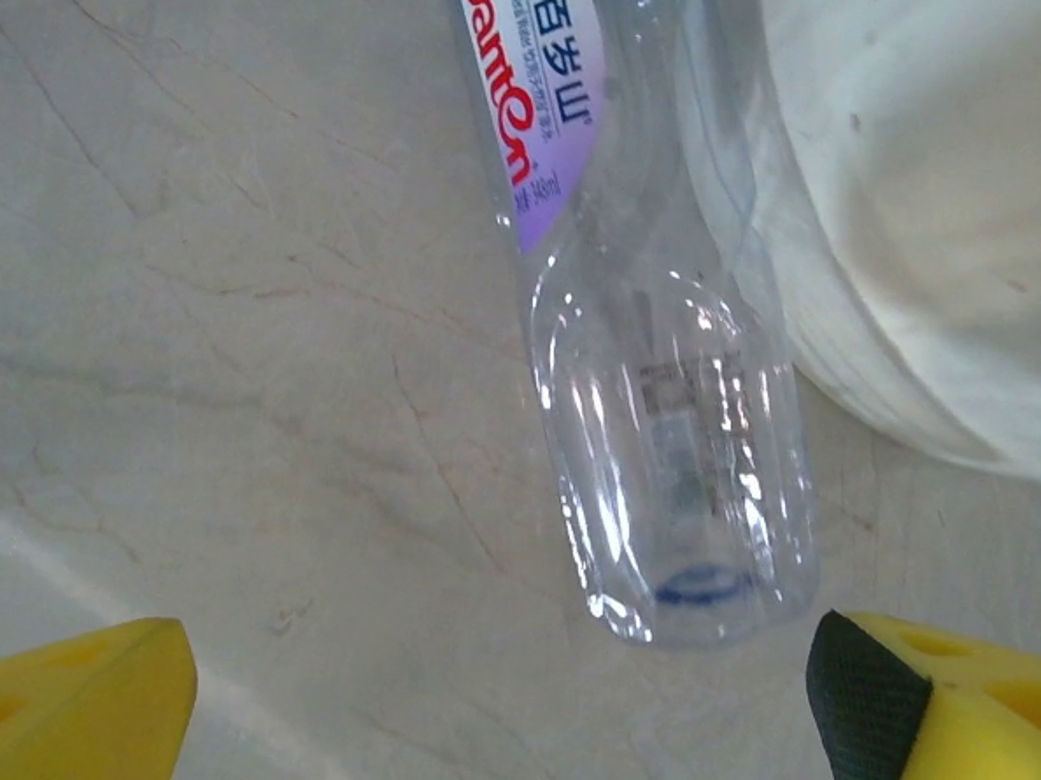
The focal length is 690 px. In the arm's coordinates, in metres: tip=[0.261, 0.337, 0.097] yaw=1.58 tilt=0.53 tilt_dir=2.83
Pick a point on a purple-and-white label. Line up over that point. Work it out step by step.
Purple-and-white label: pixel (531, 18)
Going straight down, the gripper lands at: (441, 547)
Gap right in the image: about 0.013 m
Gap up in the image: about 0.106 m
Image right, in the arm's axes = (cos(yaw), sin(yaw)) = (cos(1.58), sin(1.58)) = (-0.009, 1.000)
Image up, in the arm's axes = (-sin(yaw), cos(yaw)) = (-1.000, -0.009)
Move = gap right * image right + gap up * image up = 0.013 * (-0.009, 1.000) + 0.106 * (-1.000, -0.009) = (-0.106, 0.012) m
Goal = tip + move = (0.261, 0.337) + (-0.106, 0.012) = (0.155, 0.349) m
Length of the move = sqrt((-0.106)^2 + 0.012^2) = 0.107 m
Lined up before the move (within 0.02 m)? 0.107 >= 0.02, so no
